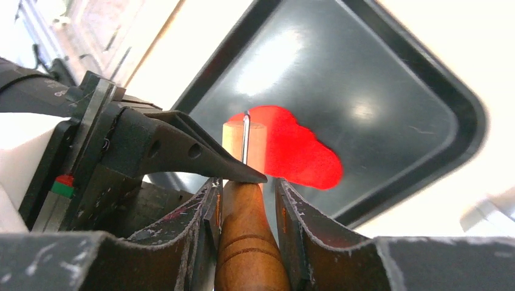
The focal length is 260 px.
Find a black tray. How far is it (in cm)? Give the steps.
Pixel: (345, 70)
Endpoints: (236, 26), (437, 178)
Size in pixels = sqrt((437 - 236)^2 + (178 - 26)^2) = 252 px
Physical size ≈ 24.2 cm
Distance = focal length * physical size / size in pixels = 260 * 24.2 / 252 = 25.0 cm
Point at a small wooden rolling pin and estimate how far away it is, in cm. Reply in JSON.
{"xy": [251, 270], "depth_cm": 8.9}
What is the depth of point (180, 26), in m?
0.35
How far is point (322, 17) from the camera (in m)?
0.26
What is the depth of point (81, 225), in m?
0.10
